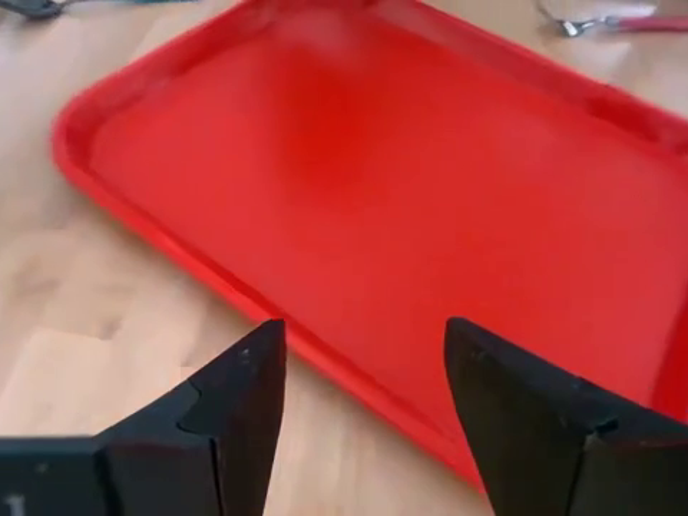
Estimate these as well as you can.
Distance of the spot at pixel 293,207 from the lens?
roughly 0.322 metres
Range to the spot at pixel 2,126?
roughly 0.341 metres
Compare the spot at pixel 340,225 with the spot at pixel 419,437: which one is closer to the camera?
the spot at pixel 419,437
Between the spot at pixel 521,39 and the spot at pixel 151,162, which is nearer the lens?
the spot at pixel 151,162
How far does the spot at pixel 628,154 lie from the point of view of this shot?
roughly 0.385 metres
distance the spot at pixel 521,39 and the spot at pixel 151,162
roughly 0.378 metres
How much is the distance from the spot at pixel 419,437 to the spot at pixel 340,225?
roughly 0.144 metres
